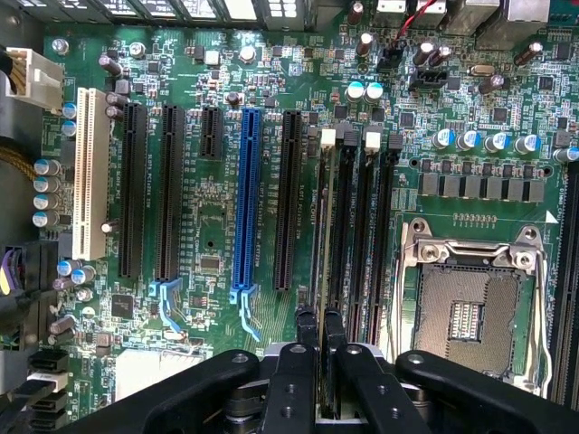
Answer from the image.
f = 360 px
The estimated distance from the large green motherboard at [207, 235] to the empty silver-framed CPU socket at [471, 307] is 14.2 centimeters.
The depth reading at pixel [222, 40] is 18.2 centimeters.
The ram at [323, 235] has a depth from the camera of 18.3 centimeters.
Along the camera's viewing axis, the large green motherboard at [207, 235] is 18.9 centimeters out.
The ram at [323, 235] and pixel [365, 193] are 3.0 centimeters apart.
